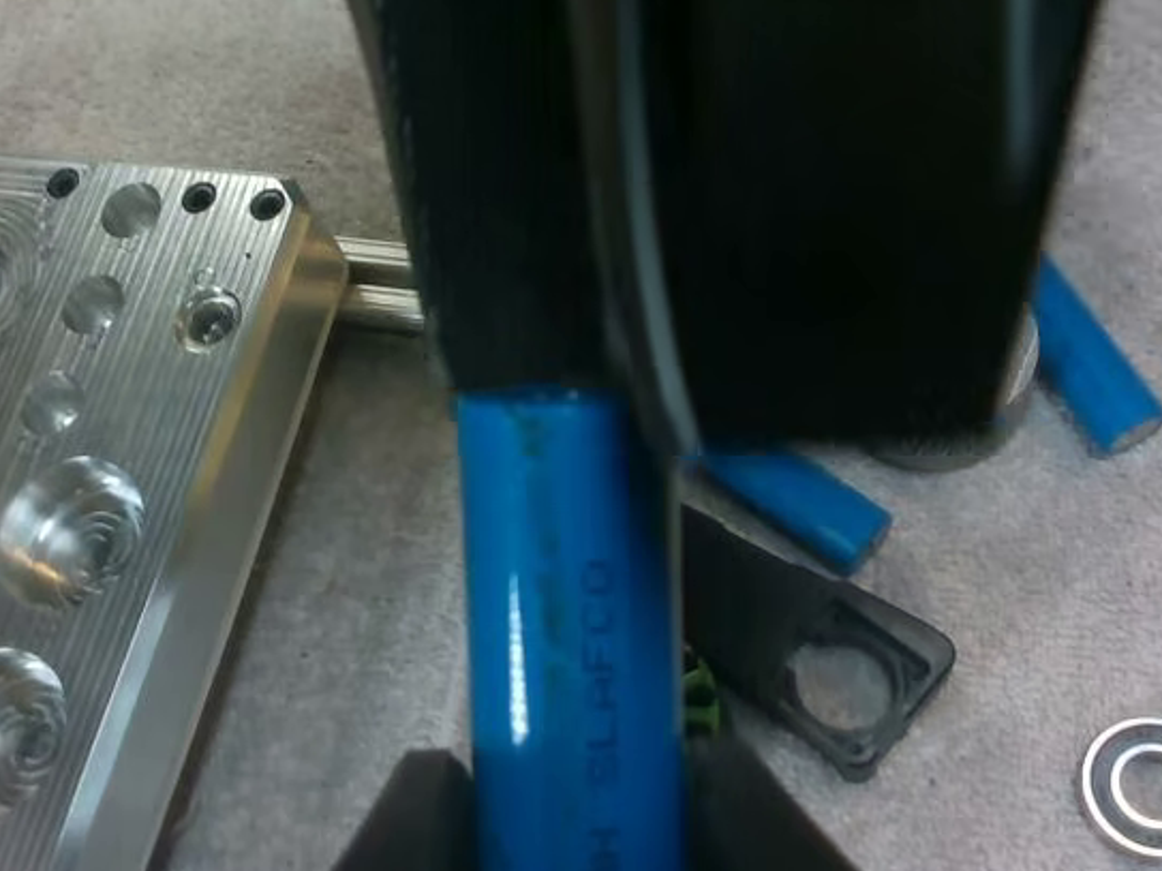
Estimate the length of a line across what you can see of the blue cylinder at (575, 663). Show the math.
Physical span ≈ 1.3 cm
Edge pixels: (471, 668), (678, 659)
Span in the image = √((678 - 471)² + (668 - 659)²) = 207 px
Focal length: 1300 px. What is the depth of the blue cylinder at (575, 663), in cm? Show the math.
Distance = focal length × physical span / span in the image = 1300 × 1.3 / 207 = 8.2 cm
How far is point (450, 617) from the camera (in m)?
0.347
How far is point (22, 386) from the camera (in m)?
0.346
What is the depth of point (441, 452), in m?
0.368
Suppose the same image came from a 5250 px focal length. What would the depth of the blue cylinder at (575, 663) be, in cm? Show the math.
Distance = focal length × physical span / span in the image = 5250 × 1.3 / 207 = 33.0 cm
